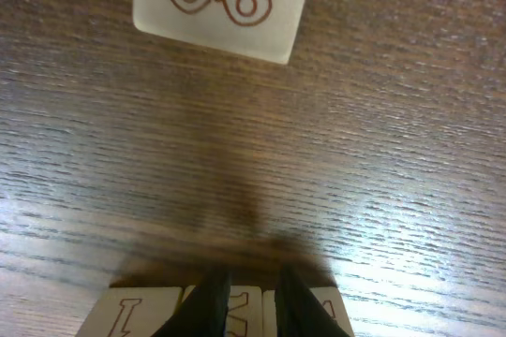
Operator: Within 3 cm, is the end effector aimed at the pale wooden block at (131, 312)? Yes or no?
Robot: No.
